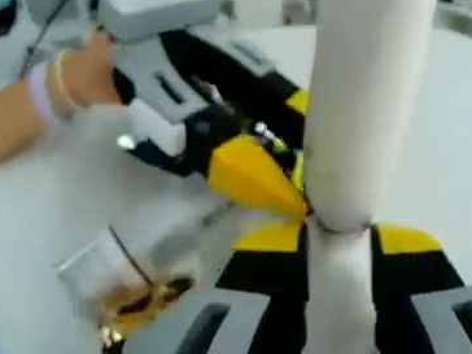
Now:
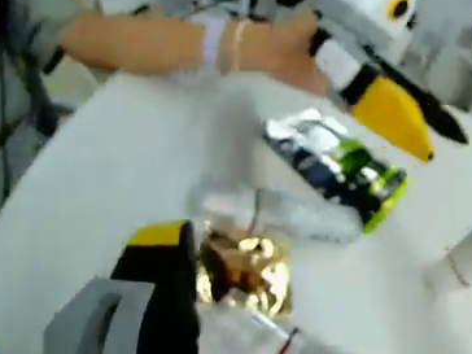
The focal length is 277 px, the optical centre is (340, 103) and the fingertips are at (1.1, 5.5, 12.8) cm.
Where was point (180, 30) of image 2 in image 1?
[12, 99]
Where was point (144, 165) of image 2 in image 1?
[33, 256]
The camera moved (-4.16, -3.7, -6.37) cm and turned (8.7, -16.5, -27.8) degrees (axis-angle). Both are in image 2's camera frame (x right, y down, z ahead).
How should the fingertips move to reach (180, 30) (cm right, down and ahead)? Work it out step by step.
In image 1: (12, 99)
Lens distortion: too large to triangulate
Depth ≈ 25.2 cm
Right of the camera ≈ -17.0 cm
Down from the camera ≈ -7.8 cm
From the fingertips = (right, down, depth) - fingertips = (-17.0, -7.8, 25.2) - (1.1, 5.5, 12.8) = (-18.1, -13.3, 12.4) cm
Between the fingers? no
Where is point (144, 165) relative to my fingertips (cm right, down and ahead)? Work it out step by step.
In image 1: (33, 256)
Lens distortion: too large to triangulate
Depth ≈ 18.0 cm
Right of the camera ≈ -16.0 cm
Down from the camera ≈ 5.0 cm
From the fingertips = (right, down, depth) - fingertips = (-16.0, 5.0, 18.0) - (1.1, 5.5, 12.8) = (-17.1, -0.5, 5.2) cm
Between the fingers? no
